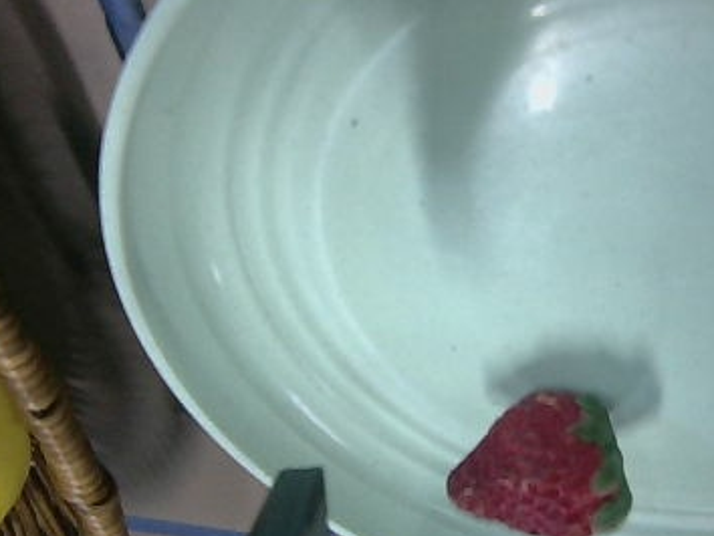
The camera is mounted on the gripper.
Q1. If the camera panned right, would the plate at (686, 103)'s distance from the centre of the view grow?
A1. No.

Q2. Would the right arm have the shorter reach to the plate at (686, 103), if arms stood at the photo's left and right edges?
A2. Yes.

